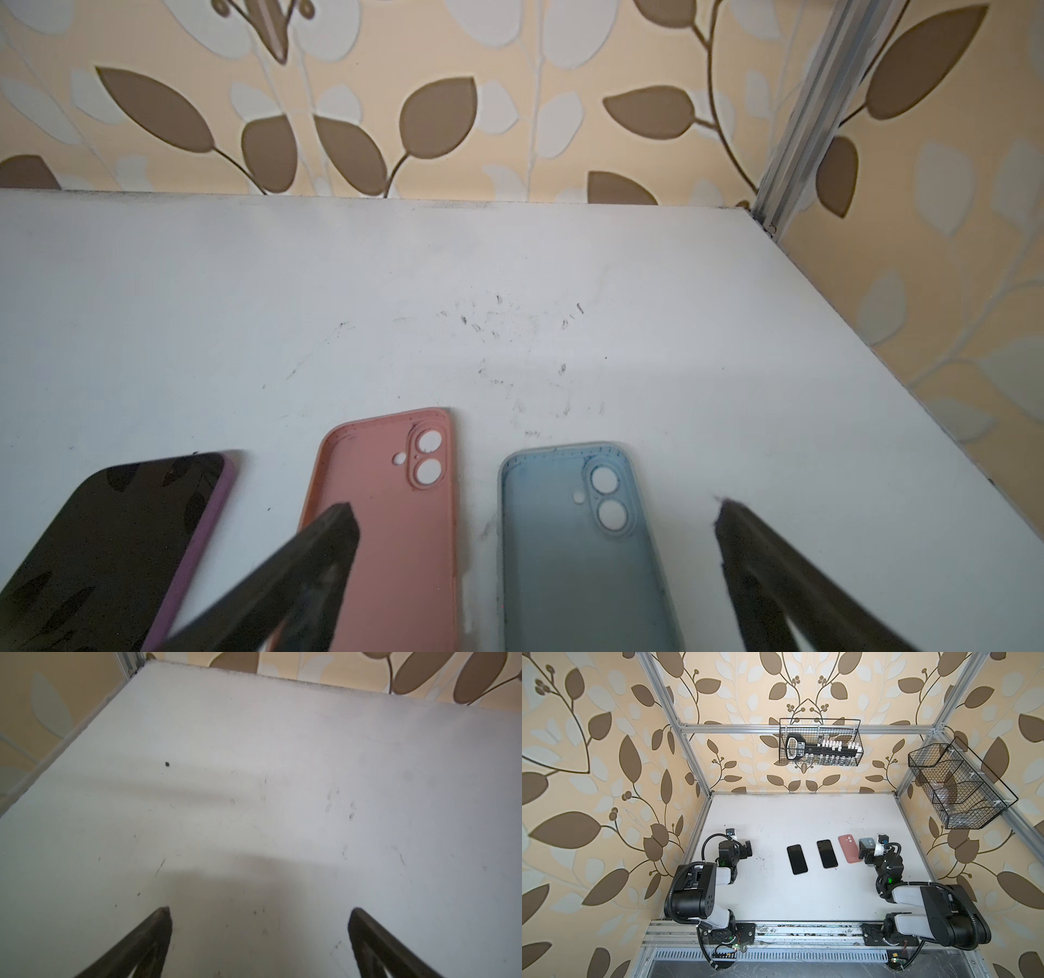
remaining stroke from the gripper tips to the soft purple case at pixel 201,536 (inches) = 2.0
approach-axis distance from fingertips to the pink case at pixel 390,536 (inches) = 2.1
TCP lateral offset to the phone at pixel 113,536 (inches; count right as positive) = -8.0
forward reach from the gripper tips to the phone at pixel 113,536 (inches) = 2.0
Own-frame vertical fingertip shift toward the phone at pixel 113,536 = down
